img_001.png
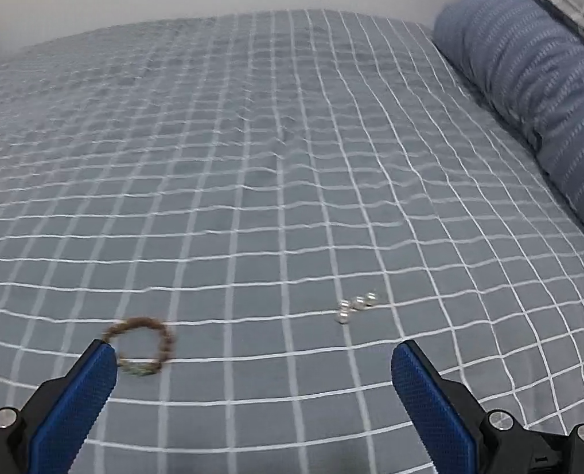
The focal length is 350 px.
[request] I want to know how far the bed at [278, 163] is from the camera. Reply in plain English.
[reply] The depth is 467mm.
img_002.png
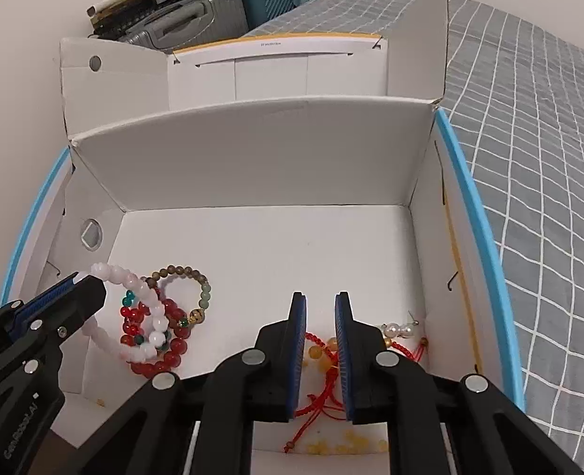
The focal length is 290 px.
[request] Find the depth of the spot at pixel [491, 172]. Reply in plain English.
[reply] Looks like 278mm.
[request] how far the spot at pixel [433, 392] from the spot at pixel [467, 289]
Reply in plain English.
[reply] Estimated: 93mm.
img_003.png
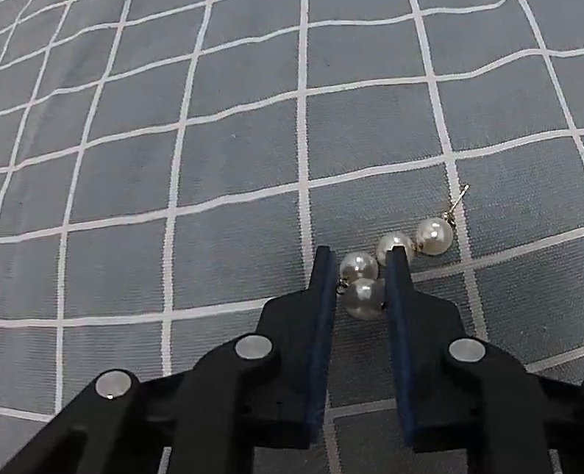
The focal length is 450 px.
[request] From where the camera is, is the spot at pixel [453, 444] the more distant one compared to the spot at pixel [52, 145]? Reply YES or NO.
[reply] NO
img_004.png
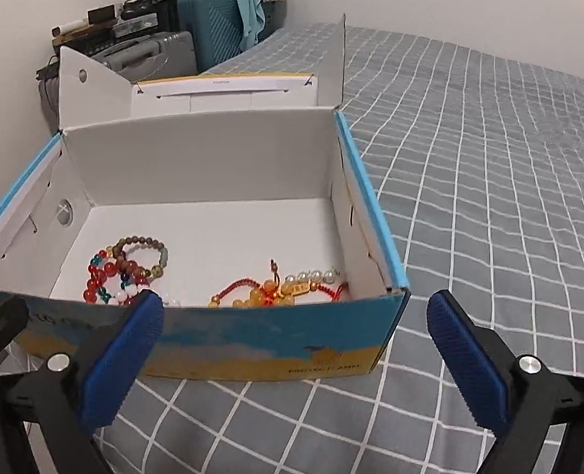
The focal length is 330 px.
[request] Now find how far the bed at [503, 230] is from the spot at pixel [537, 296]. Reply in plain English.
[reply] Somewhere around 107mm.
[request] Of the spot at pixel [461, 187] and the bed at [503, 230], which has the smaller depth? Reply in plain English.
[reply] The nearer one is the bed at [503, 230].
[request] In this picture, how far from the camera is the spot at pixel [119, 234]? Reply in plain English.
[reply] I'd say 354mm.
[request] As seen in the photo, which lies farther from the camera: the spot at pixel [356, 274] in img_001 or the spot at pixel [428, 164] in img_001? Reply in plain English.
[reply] The spot at pixel [428, 164] in img_001 is the more distant one.
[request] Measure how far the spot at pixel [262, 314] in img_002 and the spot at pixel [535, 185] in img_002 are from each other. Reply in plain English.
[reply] Around 346mm, point to point.
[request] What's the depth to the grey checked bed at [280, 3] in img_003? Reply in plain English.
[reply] 184mm or so.
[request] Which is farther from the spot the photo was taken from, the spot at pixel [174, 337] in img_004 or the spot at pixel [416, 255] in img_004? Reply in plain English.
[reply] The spot at pixel [416, 255] in img_004.
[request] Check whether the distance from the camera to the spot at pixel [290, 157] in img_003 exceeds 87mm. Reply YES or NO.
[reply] YES
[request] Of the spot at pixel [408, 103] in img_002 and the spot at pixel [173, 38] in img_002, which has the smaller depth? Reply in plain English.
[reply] Pretty sure it's the spot at pixel [408, 103] in img_002.
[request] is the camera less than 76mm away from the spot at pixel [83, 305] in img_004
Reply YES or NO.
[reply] NO
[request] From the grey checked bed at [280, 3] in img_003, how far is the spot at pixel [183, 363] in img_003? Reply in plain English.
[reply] I'd say 154mm.
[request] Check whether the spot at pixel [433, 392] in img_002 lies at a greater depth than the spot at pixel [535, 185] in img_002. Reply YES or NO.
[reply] NO
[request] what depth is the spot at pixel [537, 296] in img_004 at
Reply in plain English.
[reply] Close to 268mm.
